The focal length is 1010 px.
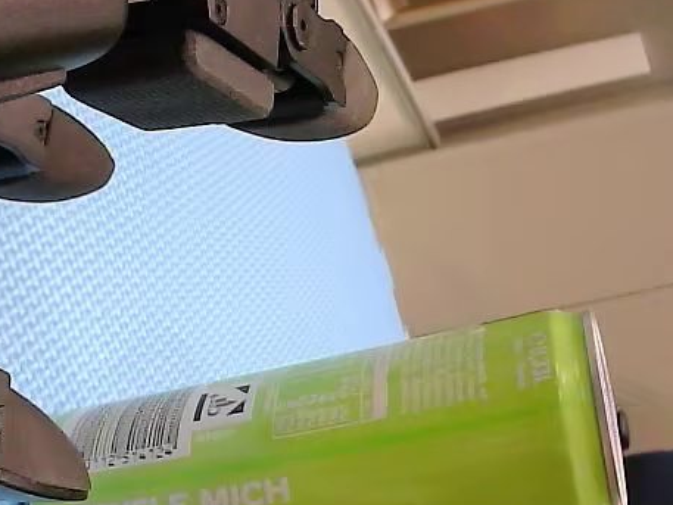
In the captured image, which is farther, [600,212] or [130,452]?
[600,212]

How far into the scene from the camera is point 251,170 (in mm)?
454

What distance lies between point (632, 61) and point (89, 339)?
7.728ft

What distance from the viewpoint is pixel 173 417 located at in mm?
227

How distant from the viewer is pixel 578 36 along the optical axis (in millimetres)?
2390

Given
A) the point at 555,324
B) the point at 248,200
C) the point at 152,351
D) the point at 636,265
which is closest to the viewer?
the point at 555,324

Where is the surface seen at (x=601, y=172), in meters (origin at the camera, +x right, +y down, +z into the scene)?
(0.669, -0.208, 2.371)

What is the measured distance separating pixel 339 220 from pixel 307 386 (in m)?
0.363

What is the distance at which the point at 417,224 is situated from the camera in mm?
2488

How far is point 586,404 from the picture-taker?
19.5 centimetres

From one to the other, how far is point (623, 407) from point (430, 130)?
33.66 inches

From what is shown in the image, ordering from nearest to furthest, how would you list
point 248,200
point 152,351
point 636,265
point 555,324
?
point 555,324 < point 152,351 < point 248,200 < point 636,265

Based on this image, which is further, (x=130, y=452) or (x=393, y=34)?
(x=393, y=34)

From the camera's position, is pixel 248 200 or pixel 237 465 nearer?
pixel 237 465

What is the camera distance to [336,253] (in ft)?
1.827

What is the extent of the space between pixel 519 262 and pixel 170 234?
214.6 centimetres

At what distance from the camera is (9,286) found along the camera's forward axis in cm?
24.7

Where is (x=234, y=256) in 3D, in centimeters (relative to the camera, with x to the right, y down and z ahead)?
(-4.1, 0.2, 40.7)

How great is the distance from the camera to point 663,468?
219.0 cm

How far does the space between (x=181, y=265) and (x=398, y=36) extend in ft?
7.243

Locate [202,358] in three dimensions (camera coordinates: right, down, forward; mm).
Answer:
(-48, 38, 354)

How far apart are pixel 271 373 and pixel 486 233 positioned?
2.252 meters

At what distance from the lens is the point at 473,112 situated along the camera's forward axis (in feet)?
8.259
